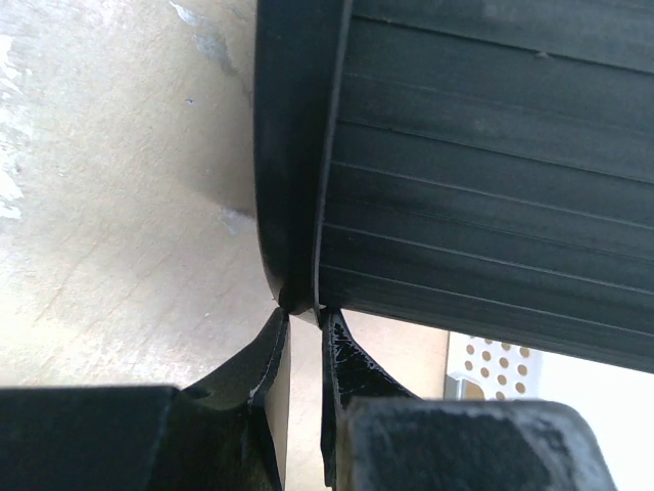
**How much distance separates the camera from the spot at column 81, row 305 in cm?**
19.5cm

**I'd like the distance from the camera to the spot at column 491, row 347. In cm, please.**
32.3cm

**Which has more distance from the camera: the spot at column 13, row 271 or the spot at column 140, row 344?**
The spot at column 140, row 344

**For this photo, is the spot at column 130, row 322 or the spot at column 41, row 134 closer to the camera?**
The spot at column 41, row 134

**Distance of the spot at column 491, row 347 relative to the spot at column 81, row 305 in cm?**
28.9cm

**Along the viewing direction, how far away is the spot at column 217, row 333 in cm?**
23.5cm

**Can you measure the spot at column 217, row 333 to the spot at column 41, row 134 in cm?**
13.3cm

